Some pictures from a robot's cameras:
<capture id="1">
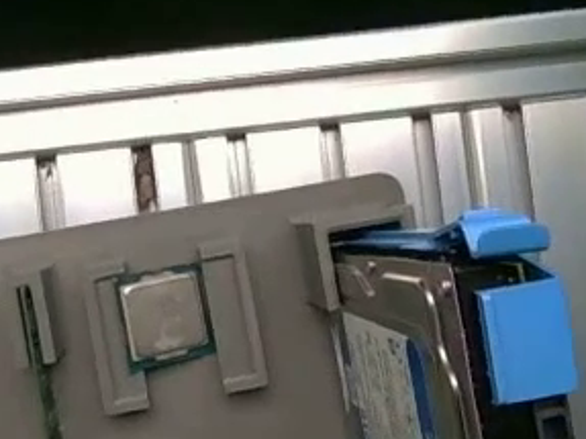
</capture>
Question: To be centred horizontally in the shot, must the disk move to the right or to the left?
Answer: left

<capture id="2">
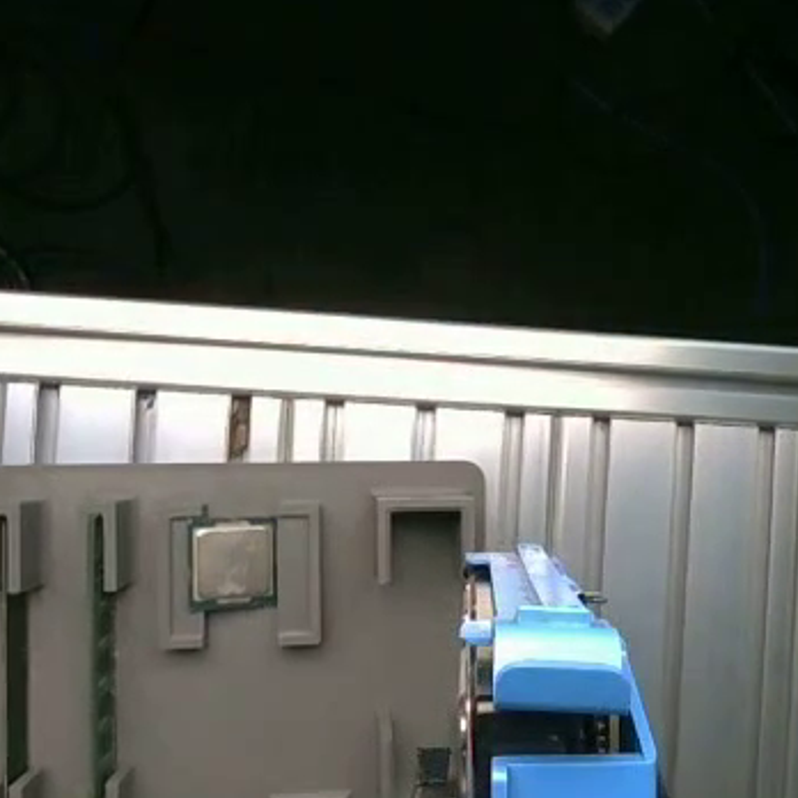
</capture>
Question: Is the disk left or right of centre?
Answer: right

